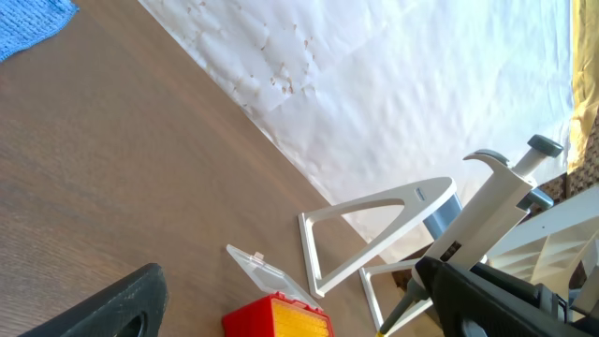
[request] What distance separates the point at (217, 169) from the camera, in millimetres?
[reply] 430 millimetres
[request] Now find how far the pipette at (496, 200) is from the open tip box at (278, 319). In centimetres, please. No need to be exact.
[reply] 21 centimetres
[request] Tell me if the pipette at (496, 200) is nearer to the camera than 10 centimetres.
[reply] nope
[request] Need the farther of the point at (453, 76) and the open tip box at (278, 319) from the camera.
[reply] the point at (453, 76)
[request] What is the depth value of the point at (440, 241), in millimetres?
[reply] 268 millimetres
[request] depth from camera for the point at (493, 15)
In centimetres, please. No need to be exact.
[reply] 60 centimetres
